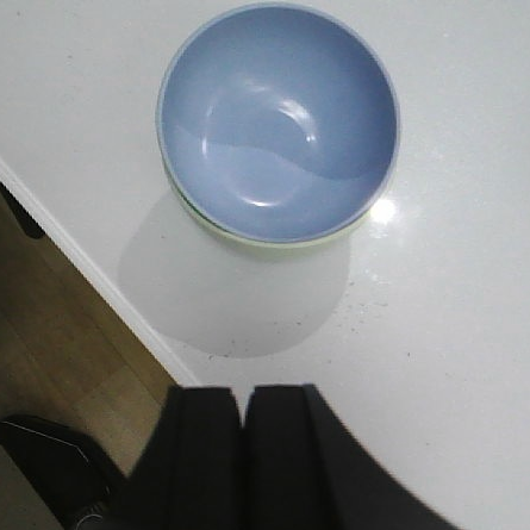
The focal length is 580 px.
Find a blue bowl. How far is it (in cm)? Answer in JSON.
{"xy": [276, 110], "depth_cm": 37.7}
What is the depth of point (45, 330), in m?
1.164
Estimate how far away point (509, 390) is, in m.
0.339
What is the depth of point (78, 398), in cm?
111.0
